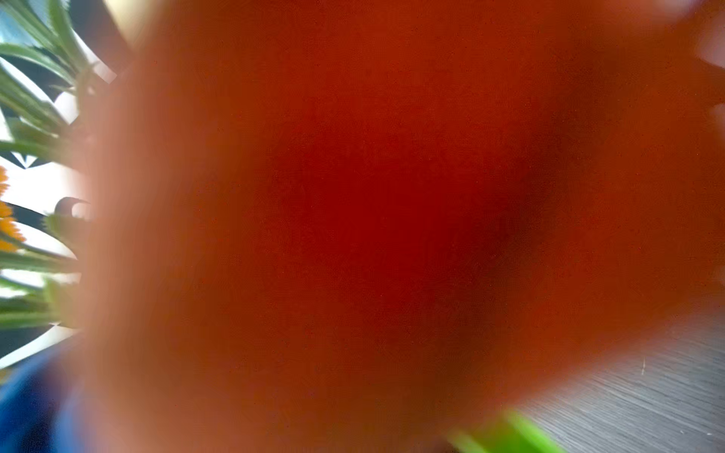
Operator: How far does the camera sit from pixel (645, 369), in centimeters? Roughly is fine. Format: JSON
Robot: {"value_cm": 21}
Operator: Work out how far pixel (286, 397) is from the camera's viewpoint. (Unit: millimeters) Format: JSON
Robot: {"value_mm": 51}
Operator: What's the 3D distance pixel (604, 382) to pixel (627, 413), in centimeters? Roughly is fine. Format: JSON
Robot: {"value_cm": 2}
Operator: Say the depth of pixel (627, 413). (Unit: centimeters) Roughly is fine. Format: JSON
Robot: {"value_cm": 21}
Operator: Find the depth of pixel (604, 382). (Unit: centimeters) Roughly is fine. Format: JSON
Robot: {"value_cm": 22}
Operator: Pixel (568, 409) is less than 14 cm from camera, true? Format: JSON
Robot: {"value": false}
